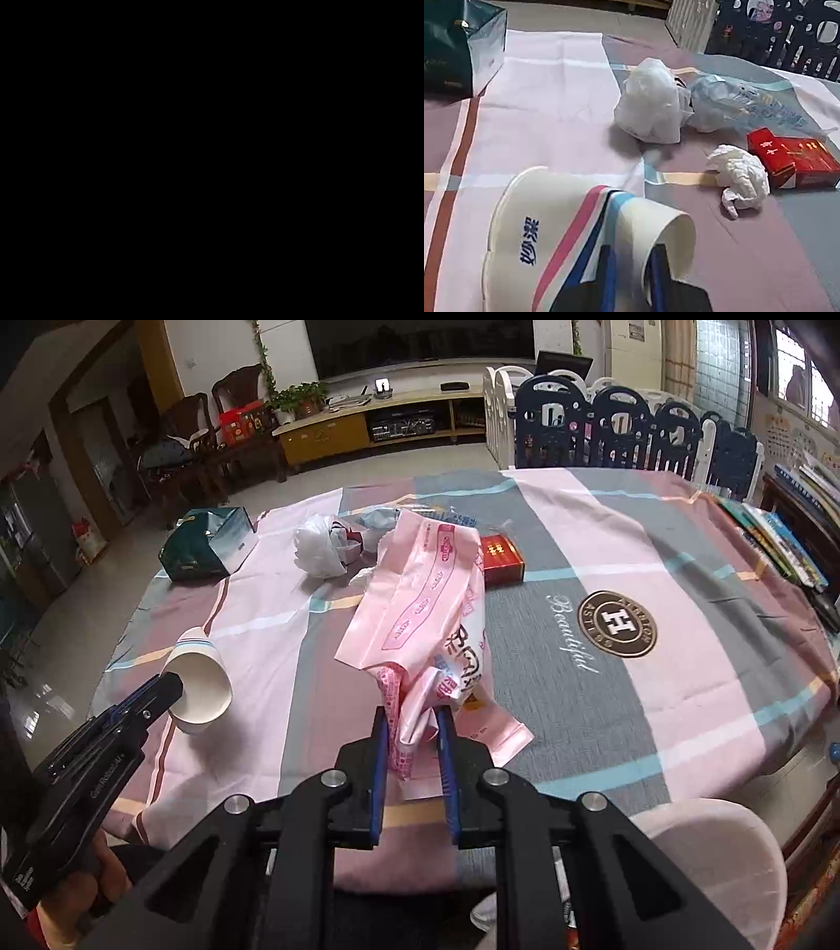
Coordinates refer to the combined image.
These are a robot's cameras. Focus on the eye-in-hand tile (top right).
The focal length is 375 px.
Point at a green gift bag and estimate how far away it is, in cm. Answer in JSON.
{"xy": [430, 41], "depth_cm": 30.6}
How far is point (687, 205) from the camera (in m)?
0.286
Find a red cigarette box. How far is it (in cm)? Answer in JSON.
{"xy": [794, 159], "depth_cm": 33.4}
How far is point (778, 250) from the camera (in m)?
0.267
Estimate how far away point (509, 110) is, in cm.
33.2
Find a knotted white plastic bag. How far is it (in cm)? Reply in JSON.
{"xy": [652, 104], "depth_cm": 30.4}
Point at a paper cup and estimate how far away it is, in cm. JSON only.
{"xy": [585, 254], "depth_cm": 13.0}
